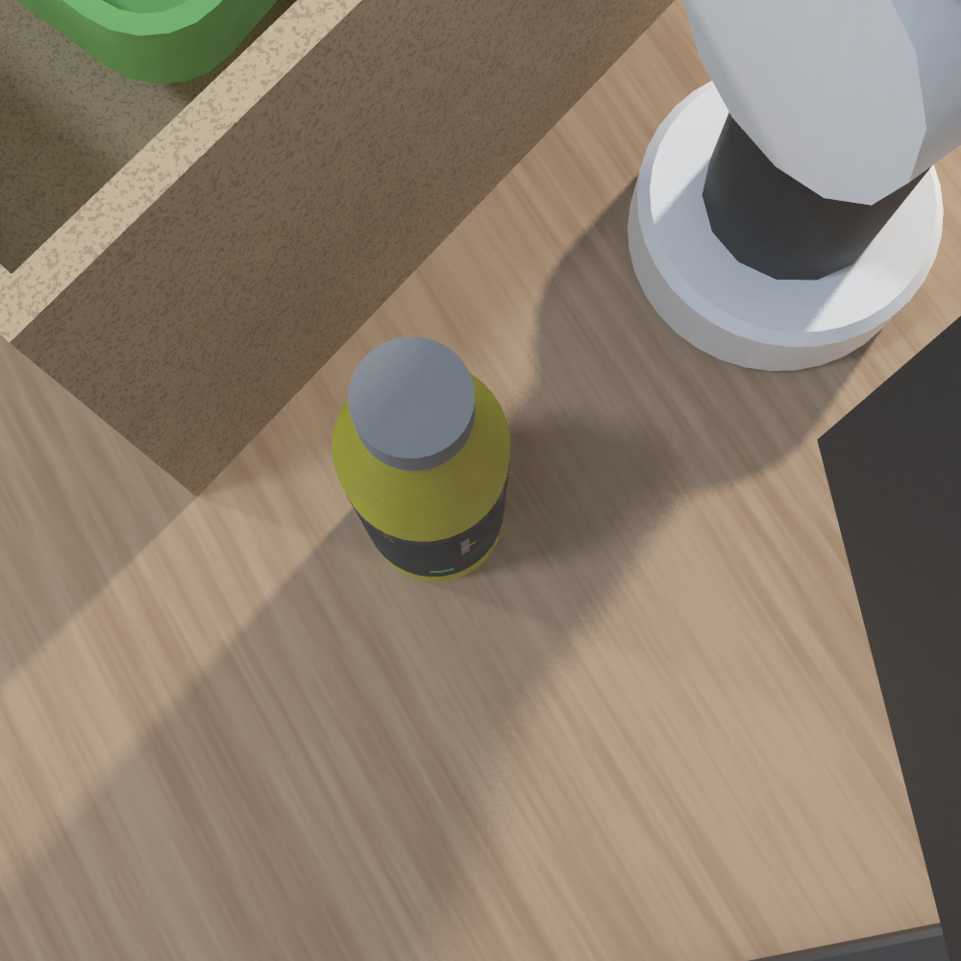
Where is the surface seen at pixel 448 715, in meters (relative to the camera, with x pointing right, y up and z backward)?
(-0.011, -0.083, -0.400)

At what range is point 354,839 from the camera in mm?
391

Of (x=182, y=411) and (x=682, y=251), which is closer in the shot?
(x=182, y=411)

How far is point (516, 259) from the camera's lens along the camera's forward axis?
1.433 feet

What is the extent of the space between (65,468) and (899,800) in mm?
321

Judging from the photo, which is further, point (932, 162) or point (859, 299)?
point (859, 299)

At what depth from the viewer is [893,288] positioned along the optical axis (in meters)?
0.397

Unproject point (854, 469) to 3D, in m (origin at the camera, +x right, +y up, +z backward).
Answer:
(0.089, 0.003, -0.269)

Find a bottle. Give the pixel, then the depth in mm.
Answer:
[424,458], 267 mm

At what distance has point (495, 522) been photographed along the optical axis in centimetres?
35.7

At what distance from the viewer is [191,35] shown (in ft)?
1.202

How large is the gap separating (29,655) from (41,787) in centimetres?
4.6

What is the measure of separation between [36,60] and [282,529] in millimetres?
216

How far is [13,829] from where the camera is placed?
0.391 meters

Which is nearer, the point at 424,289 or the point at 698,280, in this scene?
the point at 698,280

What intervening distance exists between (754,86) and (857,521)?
4.57 inches

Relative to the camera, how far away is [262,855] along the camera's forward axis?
0.390 metres

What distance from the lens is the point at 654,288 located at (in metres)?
0.416
